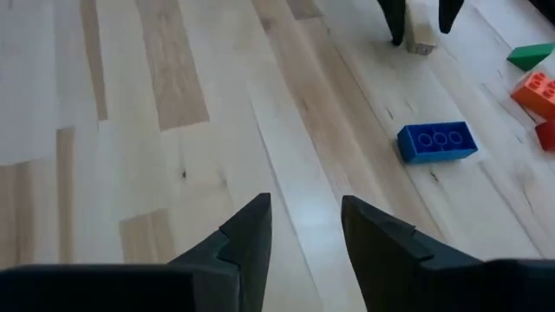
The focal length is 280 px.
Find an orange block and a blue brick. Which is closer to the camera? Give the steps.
Orange block: pixel (532, 94), depth: about 30.9 cm
Blue brick: pixel (432, 142), depth: about 26.3 cm
Comparison: 26.3 < 30.9
Answer: blue brick
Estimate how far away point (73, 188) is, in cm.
23.1
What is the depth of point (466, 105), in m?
0.313
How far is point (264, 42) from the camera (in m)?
0.323
